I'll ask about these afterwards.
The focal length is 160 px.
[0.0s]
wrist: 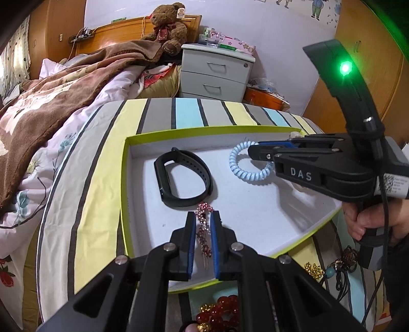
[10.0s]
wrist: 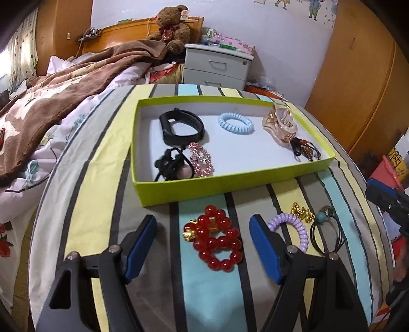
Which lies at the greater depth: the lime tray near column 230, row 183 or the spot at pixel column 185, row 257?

the lime tray near column 230, row 183

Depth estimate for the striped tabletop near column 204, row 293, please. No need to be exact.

0.09 m

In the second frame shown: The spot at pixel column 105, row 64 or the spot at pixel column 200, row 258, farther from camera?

the spot at pixel column 105, row 64

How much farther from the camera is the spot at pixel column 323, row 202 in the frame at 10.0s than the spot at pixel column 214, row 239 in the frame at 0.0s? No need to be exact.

0.07 m

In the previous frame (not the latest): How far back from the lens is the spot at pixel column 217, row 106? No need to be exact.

0.30 m

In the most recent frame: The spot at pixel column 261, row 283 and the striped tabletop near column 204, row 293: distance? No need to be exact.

0.05 m

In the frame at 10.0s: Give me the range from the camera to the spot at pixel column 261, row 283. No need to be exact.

0.10 m

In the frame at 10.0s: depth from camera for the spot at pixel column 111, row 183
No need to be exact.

0.14 m

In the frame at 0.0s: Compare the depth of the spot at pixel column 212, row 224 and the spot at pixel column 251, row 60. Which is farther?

the spot at pixel column 251, row 60

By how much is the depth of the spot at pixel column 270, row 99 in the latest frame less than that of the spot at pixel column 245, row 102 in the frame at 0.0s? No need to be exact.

0.62 m

